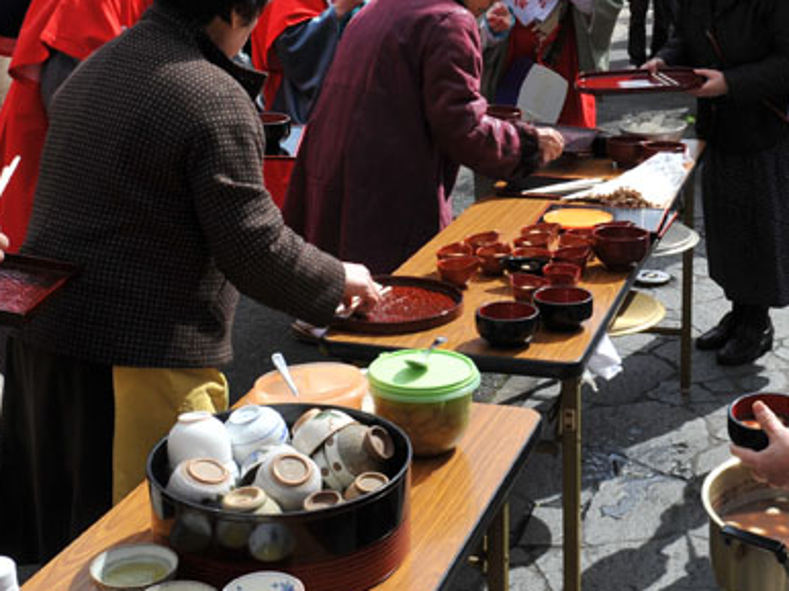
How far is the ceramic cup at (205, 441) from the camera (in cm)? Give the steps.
Endpoints: (166, 441), (230, 441)
True size ≈ 10.9 cm
Size in pixels = 230 − 166 = 64 px
Focal length ≈ 1240 px
Distance from the camera = focal length × true size ÷ size in pixels = 1240 × 10.9 ÷ 64 = 211.2 cm
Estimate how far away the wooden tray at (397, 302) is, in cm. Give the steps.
Endpoints: (341, 319), (454, 318)
True size ≈ 27.6 cm
Size in pixels = √((454 − 341)² + (319 − 318)²) = 113 px
Distance from the camera = focal length × true size ÷ size in pixels = 1240 × 27.6 ÷ 113 = 302.9 cm
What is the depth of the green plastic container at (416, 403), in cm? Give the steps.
Endpoints: (367, 380), (480, 380)
True size ≈ 22.0 cm
Size in pixels = 480 − 367 = 113 px
Distance from the camera = focal length × true size ÷ size in pixels = 1240 × 22.0 ÷ 113 = 241.4 cm
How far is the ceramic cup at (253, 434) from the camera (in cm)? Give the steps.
Endpoints: (232, 457), (286, 422)
True size ≈ 11.4 cm
Size in pixels = √((286 − 232)² + (457 − 422)²) = 64 px
Distance from the camera = focal length × true size ÷ size in pixels = 1240 × 11.4 ÷ 64 = 220.9 cm
